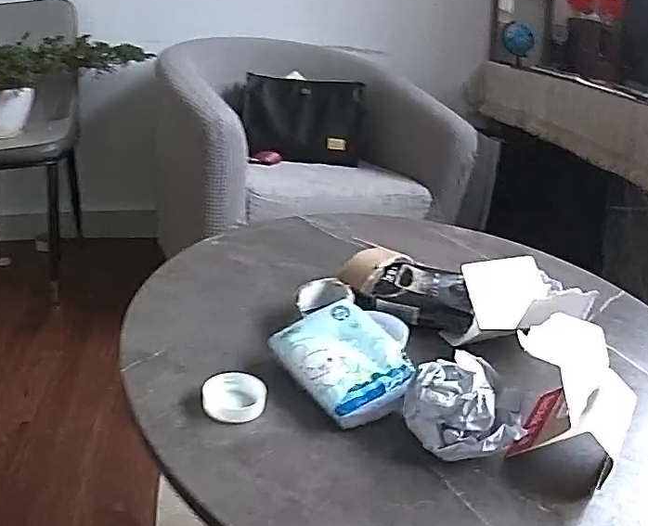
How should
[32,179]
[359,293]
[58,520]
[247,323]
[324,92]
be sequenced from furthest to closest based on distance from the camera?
[32,179] → [324,92] → [58,520] → [359,293] → [247,323]

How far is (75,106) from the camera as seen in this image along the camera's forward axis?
151.5 cm

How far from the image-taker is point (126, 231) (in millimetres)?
1826

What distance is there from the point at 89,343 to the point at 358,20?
1.265 meters

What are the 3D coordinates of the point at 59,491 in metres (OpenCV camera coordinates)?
(-0.429, 0.371, 0.810)

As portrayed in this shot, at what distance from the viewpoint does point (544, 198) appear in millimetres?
1746

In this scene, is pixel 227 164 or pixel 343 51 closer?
pixel 227 164

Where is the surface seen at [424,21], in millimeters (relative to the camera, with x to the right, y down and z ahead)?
(360, -793, 1745)

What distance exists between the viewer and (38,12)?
145.8cm

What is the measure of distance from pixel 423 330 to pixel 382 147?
1.191 metres

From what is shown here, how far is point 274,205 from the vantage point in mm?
1187

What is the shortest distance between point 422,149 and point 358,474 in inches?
48.71

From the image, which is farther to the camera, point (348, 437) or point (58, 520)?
point (58, 520)

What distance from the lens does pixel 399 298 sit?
384 mm

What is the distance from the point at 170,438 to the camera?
25.3 centimetres

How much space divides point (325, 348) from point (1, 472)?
81.3cm

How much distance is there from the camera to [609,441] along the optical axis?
9.76 inches

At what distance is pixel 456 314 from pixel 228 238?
0.213 m

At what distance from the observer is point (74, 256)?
5.473ft

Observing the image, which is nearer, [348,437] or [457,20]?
[348,437]

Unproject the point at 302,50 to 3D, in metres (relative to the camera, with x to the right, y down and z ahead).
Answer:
(-0.037, -0.623, 1.597)

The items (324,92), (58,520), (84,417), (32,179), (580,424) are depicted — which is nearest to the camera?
(580,424)

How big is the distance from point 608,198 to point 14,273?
192.8 centimetres
